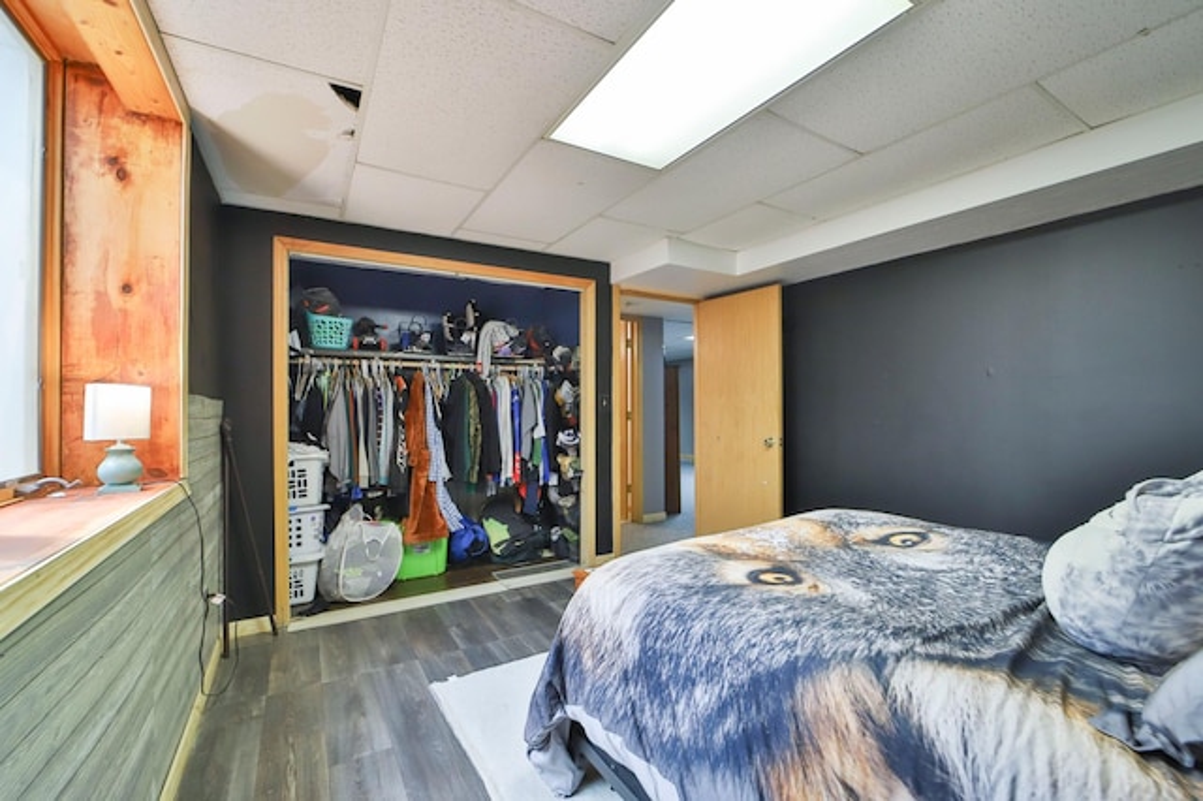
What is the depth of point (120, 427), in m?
1.463
